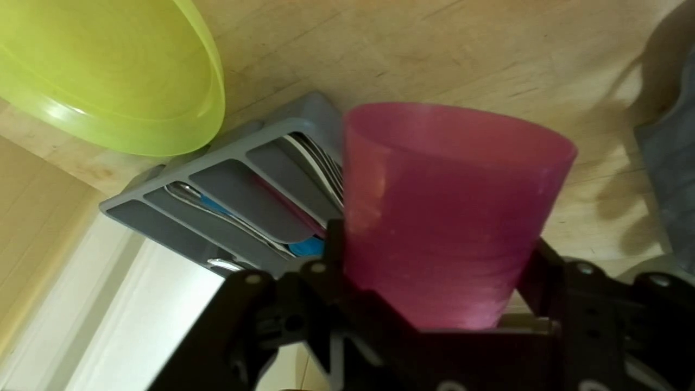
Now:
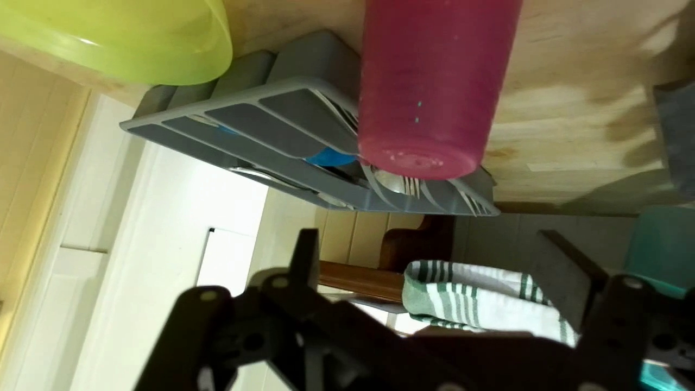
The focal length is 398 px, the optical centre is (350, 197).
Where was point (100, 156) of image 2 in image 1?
[75, 286]
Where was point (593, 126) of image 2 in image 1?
[582, 200]
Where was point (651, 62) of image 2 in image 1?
[625, 114]
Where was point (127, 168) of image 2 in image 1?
[101, 301]
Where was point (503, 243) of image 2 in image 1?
hidden
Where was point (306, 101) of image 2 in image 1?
[291, 162]
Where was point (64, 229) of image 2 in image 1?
[9, 372]
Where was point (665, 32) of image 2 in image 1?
[632, 77]
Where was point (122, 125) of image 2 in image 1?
[102, 205]
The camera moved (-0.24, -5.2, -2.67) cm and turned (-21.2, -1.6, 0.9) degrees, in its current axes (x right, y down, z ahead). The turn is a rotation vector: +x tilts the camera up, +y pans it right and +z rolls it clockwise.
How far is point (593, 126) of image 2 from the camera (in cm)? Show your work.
Same point in image 1: (582, 200)
Lens distortion: small
Without the rotation = (582, 200) rotated by (21.2, 1.6, -0.9) degrees = (614, 40)
Shift in y = 40 − 126 = -86 px
Pixels from centre = 40 − 197 = -157 px
Depth = (focal length × move down − pixels from centre × move ahead) / shift = (398 × (-5.2) − (-157) × (-2.67)) / (-86) = (-2069.6 − 419.19) / (-86) = -2488.79 / (-86) = 28.9 cm
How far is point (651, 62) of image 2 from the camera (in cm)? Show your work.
Same point in image 1: (625, 114)
Lens distortion: small
Without the rotation = (625, 114) rotated by (21.2, 1.6, -0.9) degrees = (688, -71)
Shift in y = -71 − 62 = -133 px
Pixels from centre = -71 − 197 = -268 px
Depth = (focal length × move down − pixels from centre × move ahead) / shift = (398 × (-5.2) − (-268) × (-2.67)) / (-133) = (-2069.6 − 715.56) / (-133) = -2785.16 / (-133) = 20.9 cm
